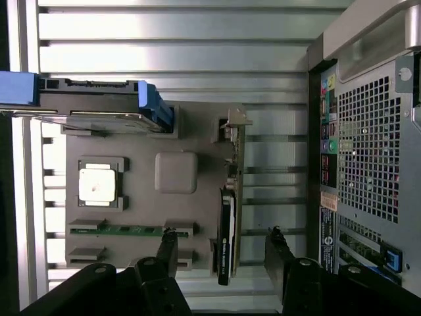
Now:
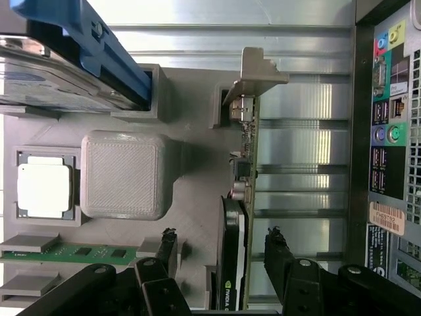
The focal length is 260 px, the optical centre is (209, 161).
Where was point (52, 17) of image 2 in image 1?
[150, 106]
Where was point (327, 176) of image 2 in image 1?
[293, 174]
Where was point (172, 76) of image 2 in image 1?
[185, 107]
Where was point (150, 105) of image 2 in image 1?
[172, 129]
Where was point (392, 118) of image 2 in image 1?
[330, 136]
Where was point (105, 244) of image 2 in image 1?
[138, 225]
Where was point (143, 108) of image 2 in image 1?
[167, 131]
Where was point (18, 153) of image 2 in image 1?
[79, 161]
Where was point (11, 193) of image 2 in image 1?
[74, 189]
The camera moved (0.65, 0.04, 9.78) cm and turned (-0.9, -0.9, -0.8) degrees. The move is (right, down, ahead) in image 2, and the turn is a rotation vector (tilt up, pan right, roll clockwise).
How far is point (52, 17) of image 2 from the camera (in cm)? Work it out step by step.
Match in image 1: (150, 106)
Lens distortion: small
Corrected for the turn = (150, 106) rotated by (0.9, 0.9, 0.8) degrees = (155, 101)
Disparity in x = 155 − 52 = 103 px
Pixels from centre = 155 − 209 = -54 px
Depth = (focal length × move right − pixels from centre × move ahead) ÷ disparity = (260 × 0.65 − (-54) × 9.78) ÷ 103 = (169 − (-528.12)) ÷ 103 = 697.12 ÷ 103 = 6.8 cm
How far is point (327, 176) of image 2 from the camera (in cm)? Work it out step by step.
Match in image 1: (293, 174)
Lens distortion: small
Corrected for the turn = (293, 174) rotated by (0.9, 0.9, 0.8) degrees = (297, 171)
Disparity in x = 297 − 327 = -30 px
Pixels from centre = 297 − 209 = 88 px
Depth = (focal length × move right − pixels from centre × move ahead) ÷ disparity = (260 × 0.65 − 88 × 9.78) ÷ (-30) = (169 − 860.64) ÷ (-30) = -691.64 ÷ (-30) = 23.1 cm
